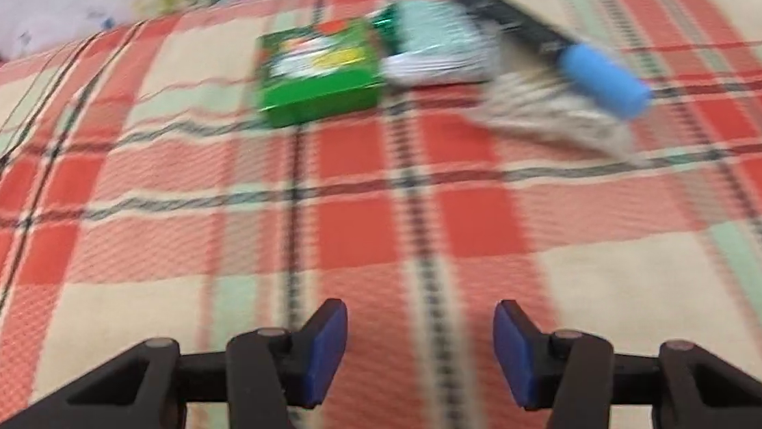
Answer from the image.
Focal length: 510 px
Where would the blue cap at (607, 80) land, bottom or top, once the image is given a quarter-turn counterclockwise?

Top.

Which way should the wrist camera pan, right or left, to push the blue cap at (607, 80) out of the image soonest?

Left.

